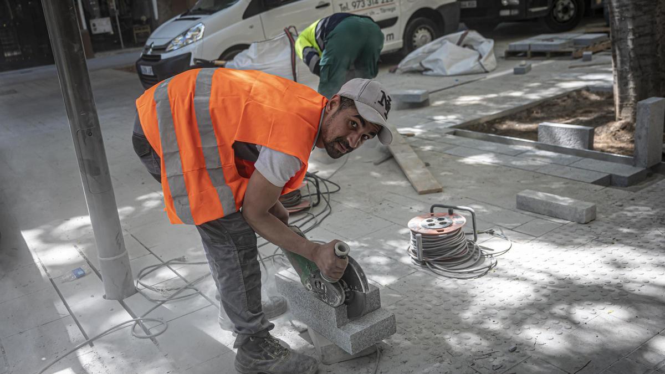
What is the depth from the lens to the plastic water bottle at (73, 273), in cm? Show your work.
Edge pixels: (61, 281), (88, 269)
Physical size parallel to the image plane ≈ 22.0 cm
Apparent size = √((88 - 61)² + (281 - 269)²) = 30 px
Focal length ≈ 590 px
Depth = focal length × physical size / apparent size = 590 × 22.0 / 30 = 432.7 cm
